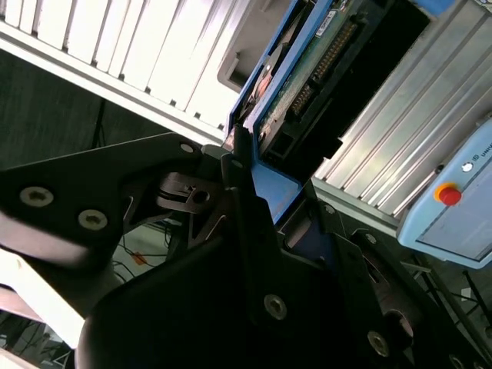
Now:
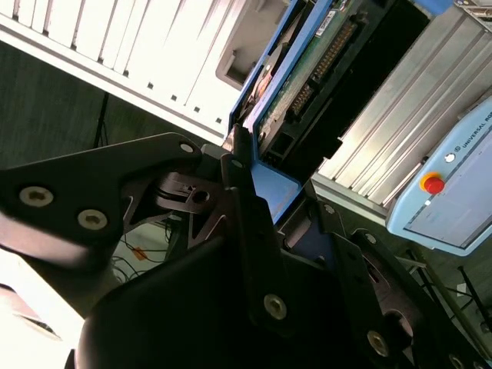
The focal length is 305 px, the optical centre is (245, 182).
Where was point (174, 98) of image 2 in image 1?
[173, 103]
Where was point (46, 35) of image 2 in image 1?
[35, 36]
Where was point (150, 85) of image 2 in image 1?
[147, 90]
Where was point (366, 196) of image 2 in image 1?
[376, 206]
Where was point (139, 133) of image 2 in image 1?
[138, 136]
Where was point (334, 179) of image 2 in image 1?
[342, 189]
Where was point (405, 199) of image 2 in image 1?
[418, 210]
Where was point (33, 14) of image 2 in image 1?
[21, 14]
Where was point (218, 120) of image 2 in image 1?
[220, 126]
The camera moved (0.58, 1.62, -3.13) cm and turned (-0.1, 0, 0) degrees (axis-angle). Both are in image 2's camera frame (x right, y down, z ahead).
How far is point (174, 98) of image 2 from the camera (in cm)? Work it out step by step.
Same point in image 1: (173, 103)
Lens distortion: small
Without the rotation = (173, 103) rotated by (0.1, 0, 0) degrees = (173, 102)
Parallax in y = 102 - 98 = 4 px, too small to triangulate
Depth by eye ≈ 48.9 cm
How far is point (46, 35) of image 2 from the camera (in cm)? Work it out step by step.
Same point in image 1: (35, 36)
Lens distortion: small
Without the rotation = (35, 36) rotated by (0.1, 0, 0) degrees = (35, 35)
Parallax in x = 35 - 46 = -11 px
Pixels from centre = 35 - 245 = -210 px
Depth = (focal length × move right - pixels from centre × move ahead) / parallax = (305 × 0.58 - (-210) × (-3.13)) / (-11) = (176.9 - 657.3) / (-11) = -480.4 / (-11) = 43.7 cm
